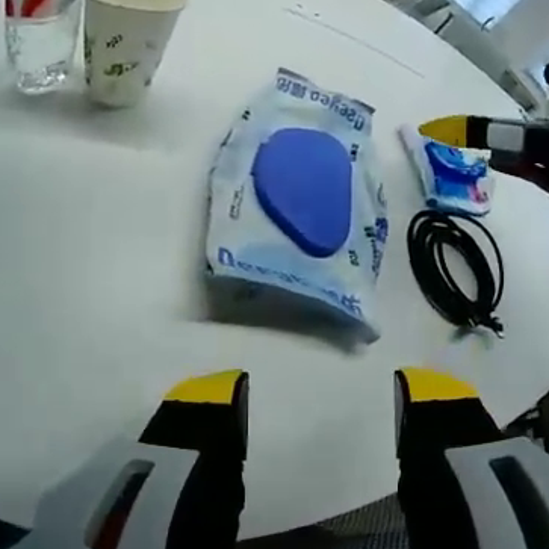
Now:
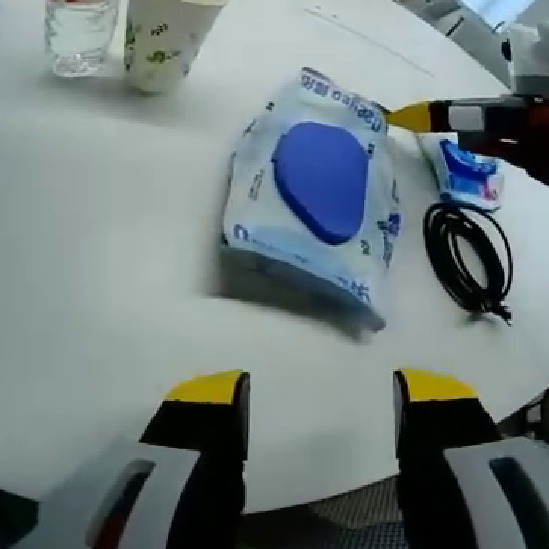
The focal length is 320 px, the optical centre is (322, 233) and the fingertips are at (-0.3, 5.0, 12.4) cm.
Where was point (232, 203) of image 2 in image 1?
[213, 225]
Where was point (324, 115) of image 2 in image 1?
[303, 119]
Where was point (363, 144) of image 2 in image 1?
[346, 146]
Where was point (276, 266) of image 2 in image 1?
[264, 290]
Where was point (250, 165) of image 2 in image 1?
[229, 181]
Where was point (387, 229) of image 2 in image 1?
[375, 235]
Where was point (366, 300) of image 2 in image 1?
[358, 313]
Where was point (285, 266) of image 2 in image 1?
[273, 290]
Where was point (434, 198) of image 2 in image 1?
[420, 205]
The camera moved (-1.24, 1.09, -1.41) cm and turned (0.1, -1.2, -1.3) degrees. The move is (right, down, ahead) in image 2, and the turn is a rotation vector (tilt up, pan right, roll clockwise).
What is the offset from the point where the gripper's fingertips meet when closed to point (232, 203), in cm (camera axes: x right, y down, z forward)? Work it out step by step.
Match in image 1: (213, 225)
Lens distortion: too large to triangulate
Estimated depth ~ 16.9 cm
Right of the camera = (x - centre x) * depth / focal length = (232 - 322) * 16.9 / 320 = -4.8 cm
Down from the camera = (y - centre y) * depth / focal length = (203 - 233) * 16.9 / 320 = -1.6 cm
From the fingertips = (right, down, depth) - fingertips = (-4.8, -1.6, 16.9) - (-0.3, 5.0, 12.4) = (-4.5, -6.6, 4.5) cm
Would the fingertips close on that exact spot? no
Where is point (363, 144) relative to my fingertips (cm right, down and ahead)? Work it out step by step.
Match in image 1: (346, 146)
Lens distortion: too large to triangulate
Estimated depth ~ 26.0 cm
Right of the camera ~ 3.4 cm
Down from the camera ~ -7.5 cm
From the fingertips = (right, down, depth) - fingertips = (3.4, -7.5, 26.0) - (-0.3, 5.0, 12.4) = (3.7, -12.5, 13.6) cm
Would the fingertips close on that exact spot? no
